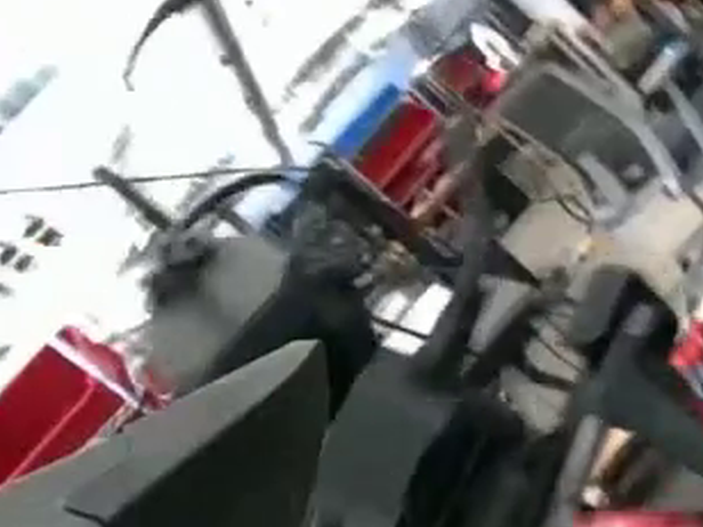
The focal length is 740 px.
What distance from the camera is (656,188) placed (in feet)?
8.505

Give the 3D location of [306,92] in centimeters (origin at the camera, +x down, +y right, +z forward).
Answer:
(-93.5, -22.2, 417.5)

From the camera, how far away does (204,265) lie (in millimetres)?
299

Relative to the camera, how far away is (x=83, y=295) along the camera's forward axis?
3.787 m

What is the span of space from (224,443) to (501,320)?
106.5 cm

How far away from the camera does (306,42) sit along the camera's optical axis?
13.572 ft

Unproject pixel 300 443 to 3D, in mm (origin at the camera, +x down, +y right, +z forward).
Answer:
(24, -6, 102)

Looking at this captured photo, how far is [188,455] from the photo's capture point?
0.254 ft

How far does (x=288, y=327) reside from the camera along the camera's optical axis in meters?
0.275

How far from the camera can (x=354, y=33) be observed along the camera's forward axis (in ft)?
13.569

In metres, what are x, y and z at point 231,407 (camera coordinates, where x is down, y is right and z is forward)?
(0.016, -0.013, 0.087)

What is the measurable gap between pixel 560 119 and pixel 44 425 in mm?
1973

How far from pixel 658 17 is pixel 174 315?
4.647 m

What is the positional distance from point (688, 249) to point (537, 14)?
185.7cm

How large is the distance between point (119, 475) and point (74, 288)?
3909 mm

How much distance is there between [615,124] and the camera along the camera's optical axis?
2.575 meters

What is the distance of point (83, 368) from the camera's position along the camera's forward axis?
7.905ft
